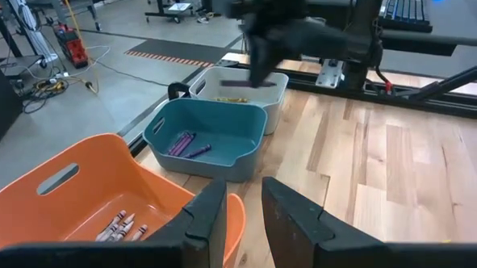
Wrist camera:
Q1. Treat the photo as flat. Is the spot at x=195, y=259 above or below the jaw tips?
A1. below

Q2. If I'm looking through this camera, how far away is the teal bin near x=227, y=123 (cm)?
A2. 53.1 centimetres

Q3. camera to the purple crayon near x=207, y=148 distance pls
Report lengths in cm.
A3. 51.8 centimetres

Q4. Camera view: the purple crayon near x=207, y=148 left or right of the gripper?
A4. left

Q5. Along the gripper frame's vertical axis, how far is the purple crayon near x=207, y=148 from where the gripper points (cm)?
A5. 13.3 centimetres down

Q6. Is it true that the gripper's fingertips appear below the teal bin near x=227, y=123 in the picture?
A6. yes

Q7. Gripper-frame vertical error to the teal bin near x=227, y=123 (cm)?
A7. 9.1 centimetres down

